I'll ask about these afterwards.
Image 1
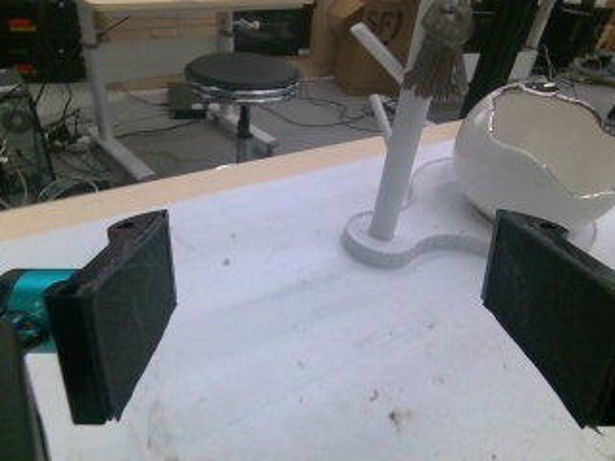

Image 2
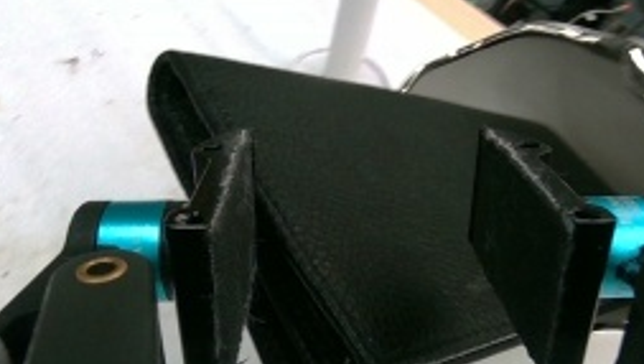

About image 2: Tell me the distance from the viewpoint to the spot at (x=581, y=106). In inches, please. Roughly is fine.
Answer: 8 in
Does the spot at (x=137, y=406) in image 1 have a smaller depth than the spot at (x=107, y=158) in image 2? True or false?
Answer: true
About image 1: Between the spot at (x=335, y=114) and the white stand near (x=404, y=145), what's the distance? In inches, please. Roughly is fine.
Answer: 80 in
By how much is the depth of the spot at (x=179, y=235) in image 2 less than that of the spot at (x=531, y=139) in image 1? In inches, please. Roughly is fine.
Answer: 12 in
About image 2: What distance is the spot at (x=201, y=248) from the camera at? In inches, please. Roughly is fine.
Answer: 3 in
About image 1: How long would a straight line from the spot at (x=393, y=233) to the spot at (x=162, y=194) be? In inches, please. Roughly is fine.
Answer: 8 in
